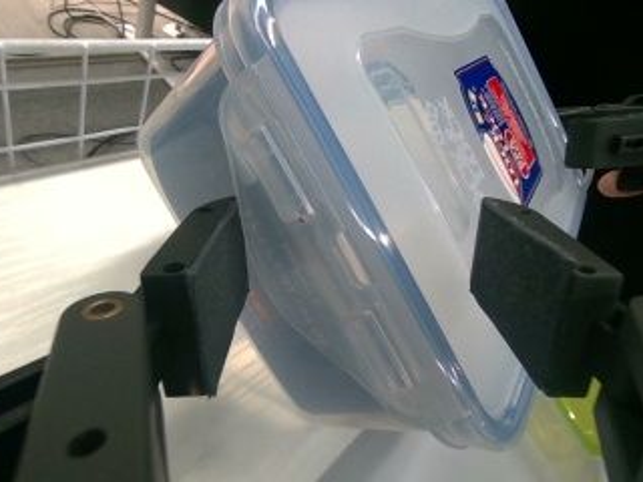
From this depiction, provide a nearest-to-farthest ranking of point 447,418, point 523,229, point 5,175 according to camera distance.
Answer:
1. point 523,229
2. point 447,418
3. point 5,175

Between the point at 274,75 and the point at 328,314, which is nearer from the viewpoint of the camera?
the point at 274,75

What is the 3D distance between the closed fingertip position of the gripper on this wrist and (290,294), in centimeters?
4.4

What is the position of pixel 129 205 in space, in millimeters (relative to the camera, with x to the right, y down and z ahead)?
(-187, -34, 429)

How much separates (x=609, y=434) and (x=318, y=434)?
0.30m

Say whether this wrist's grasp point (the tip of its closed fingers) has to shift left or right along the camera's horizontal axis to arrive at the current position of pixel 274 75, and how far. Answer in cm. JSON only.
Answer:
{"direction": "left", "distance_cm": 2.4}

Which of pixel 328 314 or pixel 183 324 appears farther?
pixel 328 314

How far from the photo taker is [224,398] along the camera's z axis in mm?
327

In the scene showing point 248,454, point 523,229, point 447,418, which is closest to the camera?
point 523,229

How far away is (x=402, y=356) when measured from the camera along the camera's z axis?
118mm

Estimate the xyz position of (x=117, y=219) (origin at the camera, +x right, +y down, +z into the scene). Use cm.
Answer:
(-19.1, -2.0, 41.3)

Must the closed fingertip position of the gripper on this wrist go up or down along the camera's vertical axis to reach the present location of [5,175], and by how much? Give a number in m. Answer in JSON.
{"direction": "up", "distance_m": 0.061}

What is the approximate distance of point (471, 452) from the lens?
0.40 meters

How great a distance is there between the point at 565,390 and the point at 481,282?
0.04 meters

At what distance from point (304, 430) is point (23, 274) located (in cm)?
25.1

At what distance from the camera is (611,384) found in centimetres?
7.4

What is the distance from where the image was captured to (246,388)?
339mm

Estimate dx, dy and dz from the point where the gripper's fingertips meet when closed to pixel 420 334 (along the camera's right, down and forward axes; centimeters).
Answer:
(1.3, 2.2, 0.0)

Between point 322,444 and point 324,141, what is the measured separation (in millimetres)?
293

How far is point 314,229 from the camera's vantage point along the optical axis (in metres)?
0.11

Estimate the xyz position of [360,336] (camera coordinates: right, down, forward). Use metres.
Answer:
(0.011, 0.027, 0.124)

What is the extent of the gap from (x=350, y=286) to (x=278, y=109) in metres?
0.05

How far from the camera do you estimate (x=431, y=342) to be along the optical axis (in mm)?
112

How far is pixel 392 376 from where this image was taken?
4.94 inches

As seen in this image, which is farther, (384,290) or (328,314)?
(328,314)

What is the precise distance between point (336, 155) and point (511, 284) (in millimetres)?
49

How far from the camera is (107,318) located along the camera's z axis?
0.241 feet
